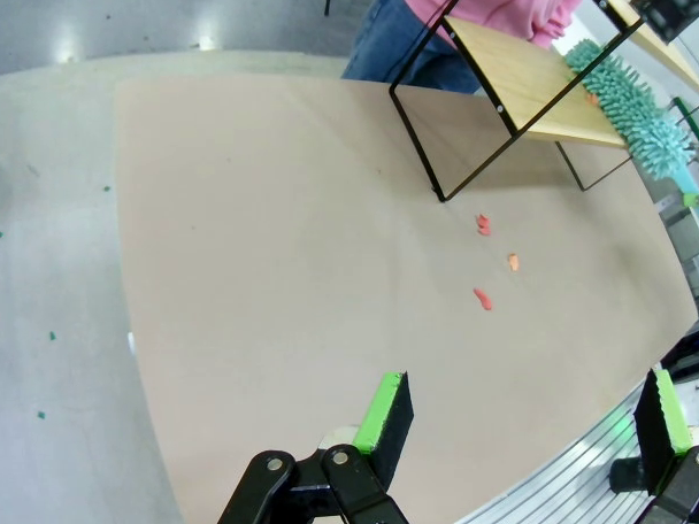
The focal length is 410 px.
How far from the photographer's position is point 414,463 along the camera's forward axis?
40.3 centimetres

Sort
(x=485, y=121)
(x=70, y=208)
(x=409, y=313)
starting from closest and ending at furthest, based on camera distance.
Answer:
1. (x=409, y=313)
2. (x=485, y=121)
3. (x=70, y=208)

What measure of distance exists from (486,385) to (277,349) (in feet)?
0.898

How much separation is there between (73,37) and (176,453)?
1672 mm

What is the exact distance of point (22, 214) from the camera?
0.916m

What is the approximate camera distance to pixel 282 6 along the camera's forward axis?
185.9cm

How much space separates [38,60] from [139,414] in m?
1.300

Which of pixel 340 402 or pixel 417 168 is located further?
pixel 417 168

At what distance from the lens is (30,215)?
0.930m

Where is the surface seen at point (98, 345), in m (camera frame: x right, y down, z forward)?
(-0.646, 0.208, 0.918)

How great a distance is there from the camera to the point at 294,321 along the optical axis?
0.405 m

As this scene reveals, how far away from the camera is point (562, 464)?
63.9 centimetres

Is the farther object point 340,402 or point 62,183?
point 62,183

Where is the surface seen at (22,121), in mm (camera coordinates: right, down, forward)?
(-1059, -470, 995)

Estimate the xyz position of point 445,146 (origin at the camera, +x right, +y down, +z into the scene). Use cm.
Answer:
(15.2, -18.5, 63.3)

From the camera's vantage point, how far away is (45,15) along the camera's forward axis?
1157mm

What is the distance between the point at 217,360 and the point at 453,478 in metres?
0.288

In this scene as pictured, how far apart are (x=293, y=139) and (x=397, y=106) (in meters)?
0.213

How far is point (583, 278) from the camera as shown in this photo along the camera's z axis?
66.7 centimetres

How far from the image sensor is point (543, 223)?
2.212ft

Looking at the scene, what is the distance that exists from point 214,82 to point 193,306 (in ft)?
1.002

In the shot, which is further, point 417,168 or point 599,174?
point 599,174

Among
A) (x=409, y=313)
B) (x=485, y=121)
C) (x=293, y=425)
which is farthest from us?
(x=485, y=121)
